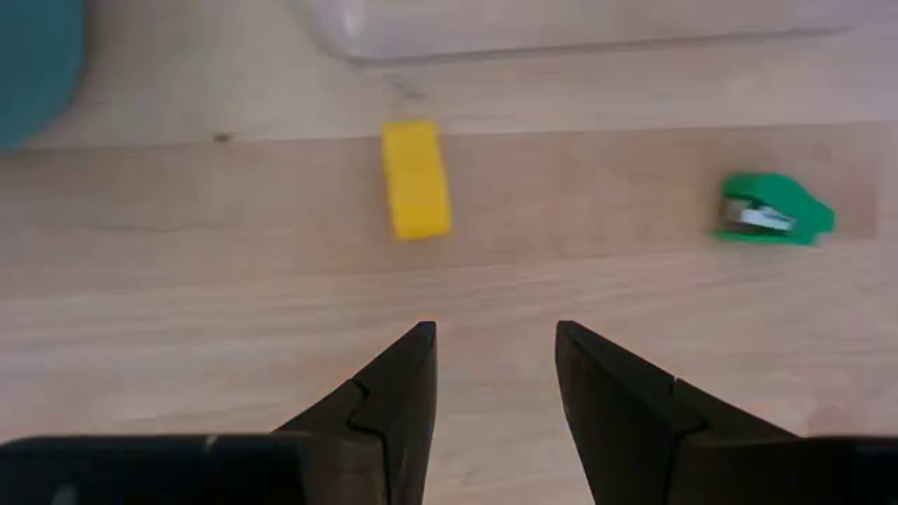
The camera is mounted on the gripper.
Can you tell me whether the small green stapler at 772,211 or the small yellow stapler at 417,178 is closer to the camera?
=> small yellow stapler
